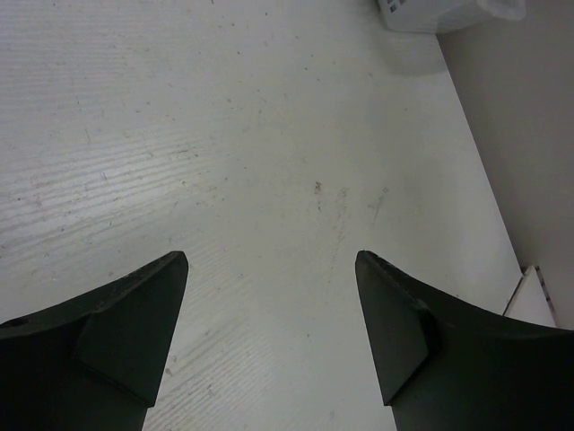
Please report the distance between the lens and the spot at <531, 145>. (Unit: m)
roughly 0.53 metres
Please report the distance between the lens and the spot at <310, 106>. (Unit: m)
roughly 0.30 metres
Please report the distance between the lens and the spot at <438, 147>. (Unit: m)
roughly 0.45 metres
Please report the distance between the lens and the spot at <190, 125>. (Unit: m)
roughly 0.22 metres
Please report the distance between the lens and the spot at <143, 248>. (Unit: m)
roughly 0.19 metres
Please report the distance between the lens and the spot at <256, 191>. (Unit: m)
roughly 0.25 metres
